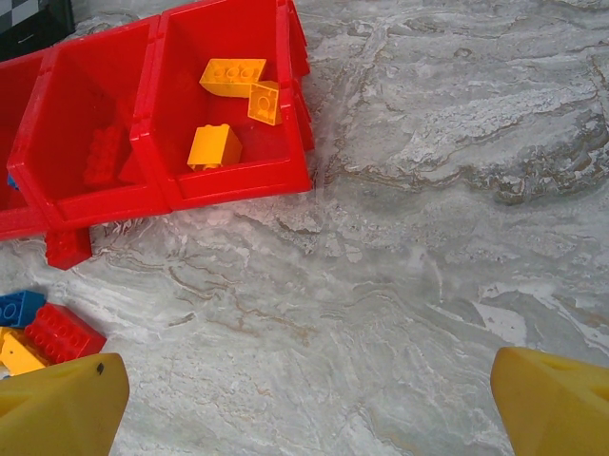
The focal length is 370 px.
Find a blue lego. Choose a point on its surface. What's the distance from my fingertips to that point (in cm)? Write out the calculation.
Where the fingertips would meet: at (310, 368), depth: about 9.3 cm
Blue lego: at (20, 306), depth: about 32.3 cm
Ahead = object depth - fingertip depth = 32.3 - 9.3 = 23.0 cm
Right of the fingertips: about -25.2 cm
Down from the fingertips: about 3.3 cm
Total distance = sqrt(ahead^2 + right^2 + down^2) = sqrt(23.0^2 + (-25.2)^2 + 3.3^2) = 34.3 cm
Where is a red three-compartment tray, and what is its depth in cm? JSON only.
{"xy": [102, 109], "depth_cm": 38.8}
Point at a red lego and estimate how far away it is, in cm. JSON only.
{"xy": [67, 339], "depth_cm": 29.9}
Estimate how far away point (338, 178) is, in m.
0.312
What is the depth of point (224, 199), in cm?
29.9
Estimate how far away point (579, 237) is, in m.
0.246
